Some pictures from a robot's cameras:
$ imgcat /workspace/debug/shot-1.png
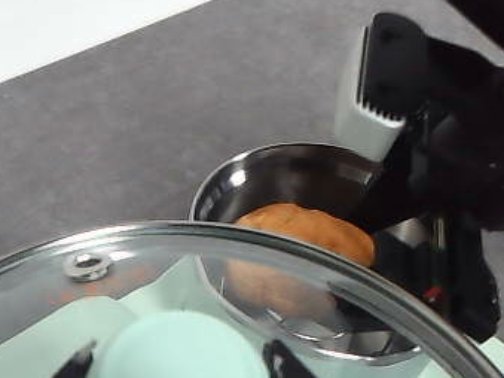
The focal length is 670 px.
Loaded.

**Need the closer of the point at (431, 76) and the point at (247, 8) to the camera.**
the point at (431, 76)

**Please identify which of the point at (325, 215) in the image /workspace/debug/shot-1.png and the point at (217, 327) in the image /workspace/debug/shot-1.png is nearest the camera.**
the point at (217, 327) in the image /workspace/debug/shot-1.png

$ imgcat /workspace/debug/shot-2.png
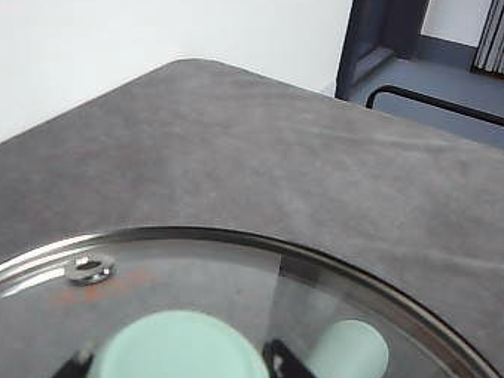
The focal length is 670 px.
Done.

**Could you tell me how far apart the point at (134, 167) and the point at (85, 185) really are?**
2 in

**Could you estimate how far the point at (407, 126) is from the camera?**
31 in

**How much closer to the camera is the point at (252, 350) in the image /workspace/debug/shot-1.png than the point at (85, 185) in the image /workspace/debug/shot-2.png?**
19 in

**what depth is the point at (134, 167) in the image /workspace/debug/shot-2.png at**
25 in

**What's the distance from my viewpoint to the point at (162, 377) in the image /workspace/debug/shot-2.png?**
4 in

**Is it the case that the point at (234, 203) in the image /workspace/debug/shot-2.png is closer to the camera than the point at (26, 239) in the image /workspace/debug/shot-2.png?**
no

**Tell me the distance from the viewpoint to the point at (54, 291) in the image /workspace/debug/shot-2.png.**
7 in

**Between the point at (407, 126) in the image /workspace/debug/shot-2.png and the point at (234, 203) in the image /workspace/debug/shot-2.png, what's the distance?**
11 in

